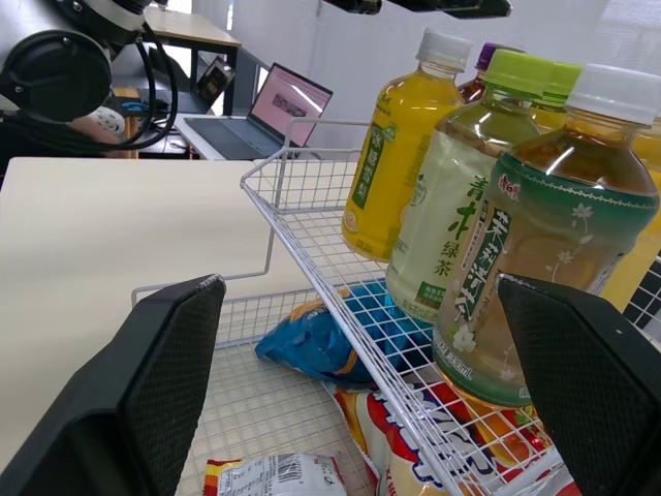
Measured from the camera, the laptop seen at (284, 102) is 121.7 cm away.
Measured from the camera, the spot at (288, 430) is 31.5 cm away.
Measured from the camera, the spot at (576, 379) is 7.2 cm away.
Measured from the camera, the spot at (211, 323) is 9.1 cm away.
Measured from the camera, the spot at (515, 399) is 18.2 cm away.
